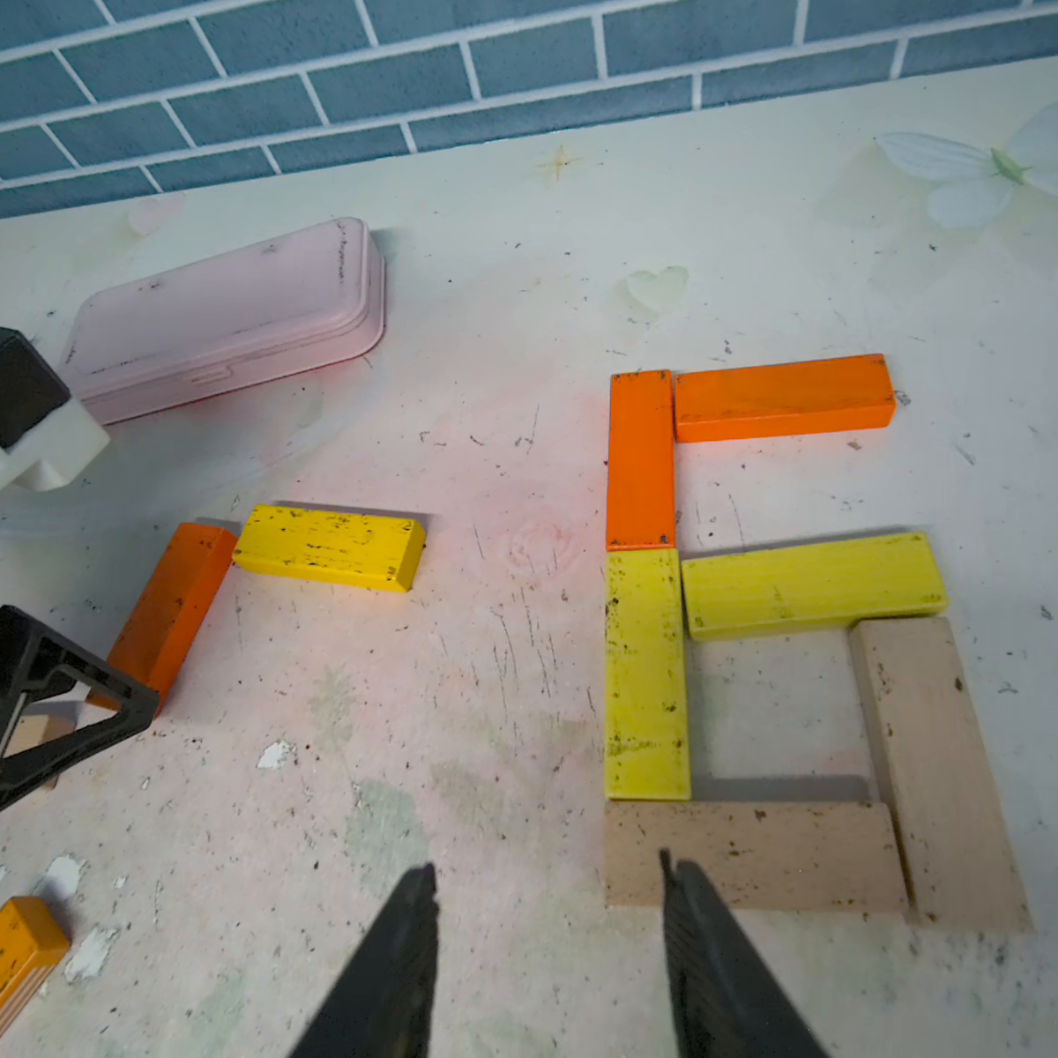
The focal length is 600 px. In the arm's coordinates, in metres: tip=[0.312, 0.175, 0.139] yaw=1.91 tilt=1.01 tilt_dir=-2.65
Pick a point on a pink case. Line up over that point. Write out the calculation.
Pink case: pixel (229, 317)
Going straight down, the gripper lands at: (617, 905)
Gap right in the picture ≈ -0.205 m
Gap up in the picture ≈ 0.275 m
Picture right, in the arm's axes = (cos(yaw), sin(yaw)) = (cos(1.91), sin(1.91)) = (-0.333, 0.943)
Picture up, in the arm's axes = (-sin(yaw), cos(yaw)) = (-0.943, -0.333)
Move = gap right × picture right + gap up × picture up = -0.205 × (-0.333, 0.943) + 0.275 × (-0.943, -0.333) = (-0.191, -0.285) m
New position = tip + move = (0.312, 0.175) + (-0.191, -0.285) = (0.121, -0.110) m
Length of the move = √((-0.191)² + (-0.285)²) = 0.343 m
Lined up before moving (within 0.02 m)? 0.343 ≥ 0.02, so no
